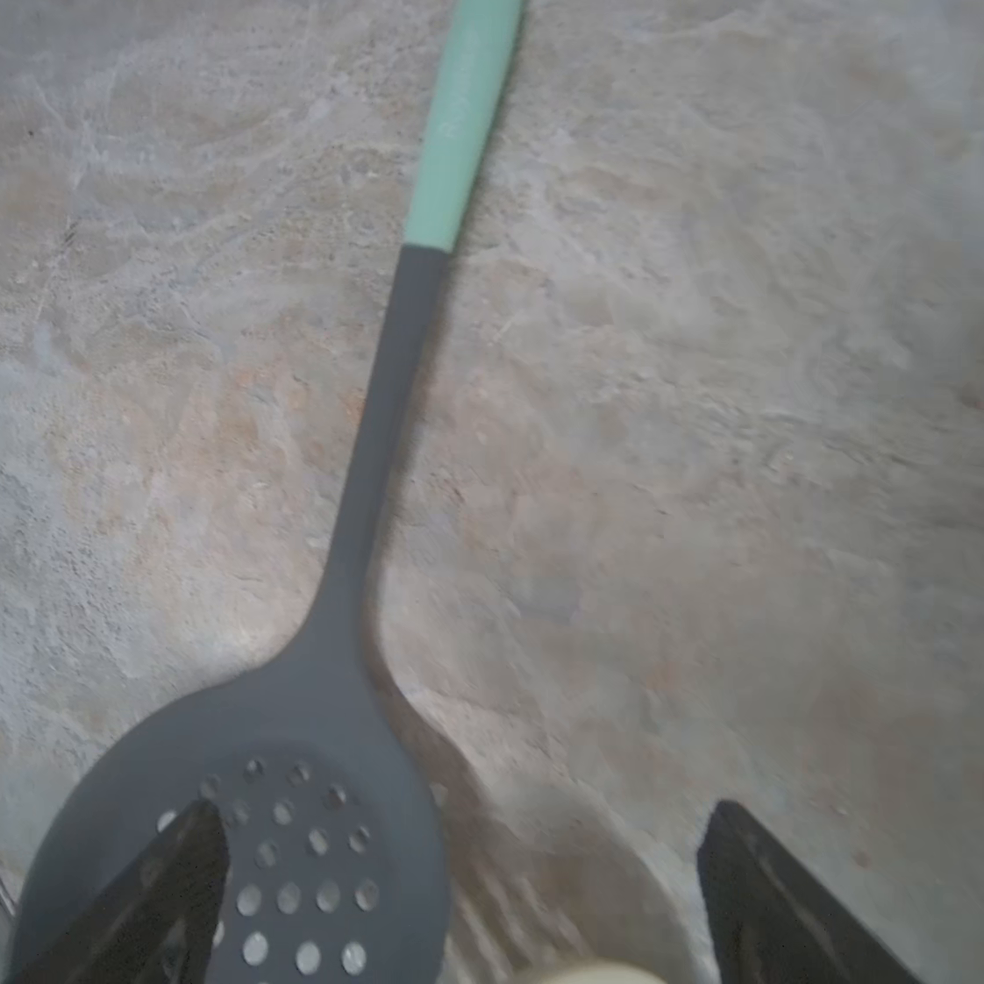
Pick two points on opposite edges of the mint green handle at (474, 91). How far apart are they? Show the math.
Real size ≈ 2.1 cm
Endpoints: (436, 82), (498, 98)
Apparent size = √((498 - 436)² + (98 - 82)²) = 64 px
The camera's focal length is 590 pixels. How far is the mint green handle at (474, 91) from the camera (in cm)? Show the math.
Distance = focal length × real size / apparent size = 590 × 2.1 / 64 = 19.4 cm
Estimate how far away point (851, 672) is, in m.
0.168
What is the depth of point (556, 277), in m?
0.191
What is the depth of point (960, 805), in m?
0.161
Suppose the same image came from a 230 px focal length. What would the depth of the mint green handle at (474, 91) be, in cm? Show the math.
Distance = focal length × real size / apparent size = 230 × 2.1 / 64 = 7.5 cm
